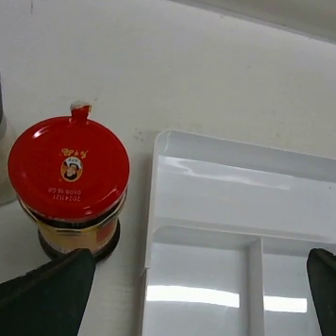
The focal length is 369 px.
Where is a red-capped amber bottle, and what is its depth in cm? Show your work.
Position in the image: (74, 187)
Endpoints: (27, 214), (129, 161)
Size in pixels = √((129 - 27)² + (214 - 161)²) = 115 px
True size ≈ 6.4 cm
Distance = focal length · true size / size in pixels = 369 · 6.4 / 115 = 20.5 cm
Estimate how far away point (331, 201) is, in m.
0.418
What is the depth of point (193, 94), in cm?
41.9
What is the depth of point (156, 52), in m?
0.427
